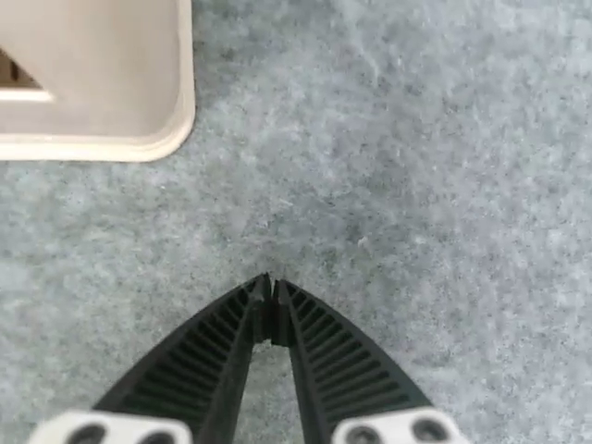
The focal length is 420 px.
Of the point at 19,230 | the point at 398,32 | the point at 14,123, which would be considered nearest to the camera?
the point at 14,123

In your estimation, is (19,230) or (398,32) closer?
(19,230)

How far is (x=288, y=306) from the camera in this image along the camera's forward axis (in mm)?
114

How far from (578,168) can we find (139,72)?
0.567ft

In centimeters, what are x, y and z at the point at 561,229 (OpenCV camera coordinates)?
(10.9, 0.5, 17.0)

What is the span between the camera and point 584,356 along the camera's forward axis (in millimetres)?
169

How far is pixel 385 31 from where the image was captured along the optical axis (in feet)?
0.514

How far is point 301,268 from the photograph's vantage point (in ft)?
0.481

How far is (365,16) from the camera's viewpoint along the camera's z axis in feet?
0.510

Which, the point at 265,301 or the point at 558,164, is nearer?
the point at 265,301

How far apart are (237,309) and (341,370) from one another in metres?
0.036

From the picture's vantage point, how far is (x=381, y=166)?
0.508 feet

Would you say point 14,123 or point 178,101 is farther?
point 178,101

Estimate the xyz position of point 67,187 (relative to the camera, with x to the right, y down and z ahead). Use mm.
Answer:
(-71, -10, 133)

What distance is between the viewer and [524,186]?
167 millimetres

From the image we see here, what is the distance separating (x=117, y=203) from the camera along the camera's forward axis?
136 mm

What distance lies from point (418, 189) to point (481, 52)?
0.199ft

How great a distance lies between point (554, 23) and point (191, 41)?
14.6 centimetres

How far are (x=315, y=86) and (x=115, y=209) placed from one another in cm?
8.0

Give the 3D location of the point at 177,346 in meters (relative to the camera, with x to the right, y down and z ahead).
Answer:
(-0.026, 0.029, 0.094)

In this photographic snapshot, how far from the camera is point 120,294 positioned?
0.441ft

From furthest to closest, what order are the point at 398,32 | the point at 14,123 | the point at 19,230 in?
the point at 398,32 → the point at 19,230 → the point at 14,123
